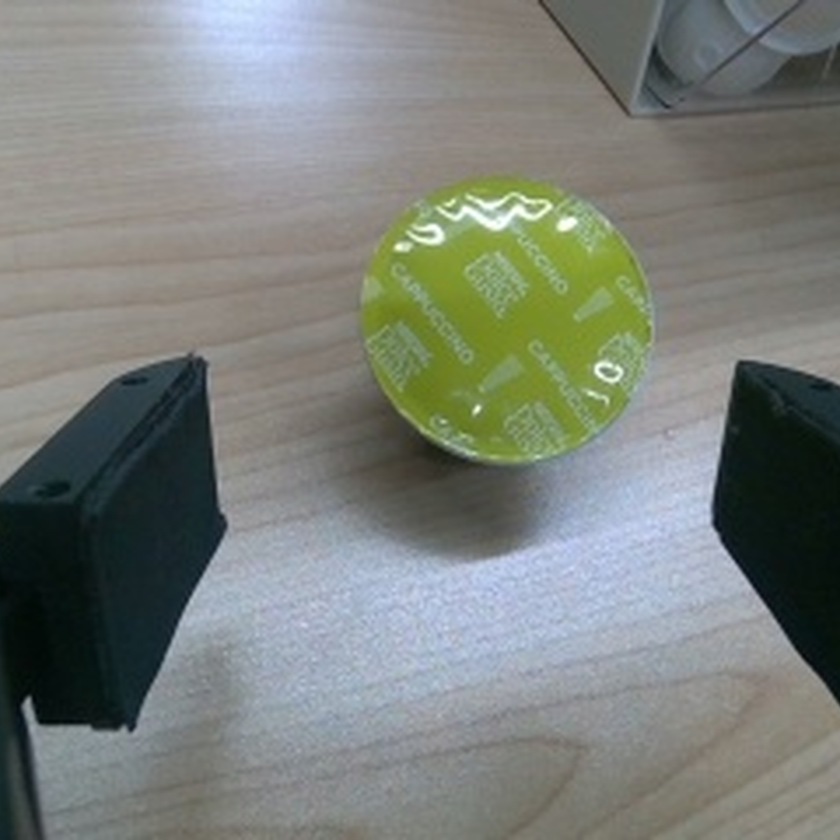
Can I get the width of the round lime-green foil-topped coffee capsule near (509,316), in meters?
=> 0.05 m
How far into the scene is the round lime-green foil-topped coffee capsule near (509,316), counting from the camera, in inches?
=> 5 in
